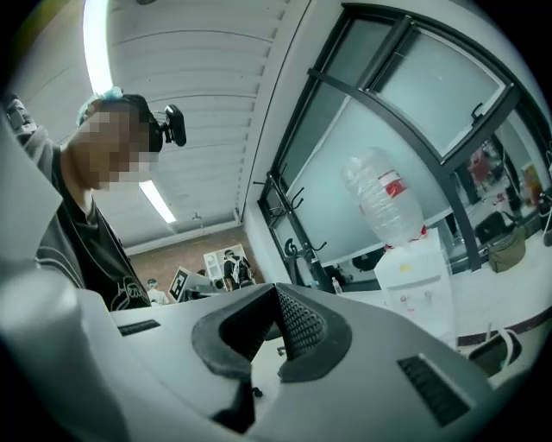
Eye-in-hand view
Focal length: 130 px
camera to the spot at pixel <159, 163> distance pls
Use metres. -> 1.449 m.
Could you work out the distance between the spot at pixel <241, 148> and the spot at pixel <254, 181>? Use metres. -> 0.674 m.
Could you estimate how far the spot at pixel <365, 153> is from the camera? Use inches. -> 18.0 in.
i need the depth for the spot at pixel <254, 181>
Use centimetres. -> 248.4 cm.
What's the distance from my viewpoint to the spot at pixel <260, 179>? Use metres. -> 2.502 m.
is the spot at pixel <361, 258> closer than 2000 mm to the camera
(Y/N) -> Y.
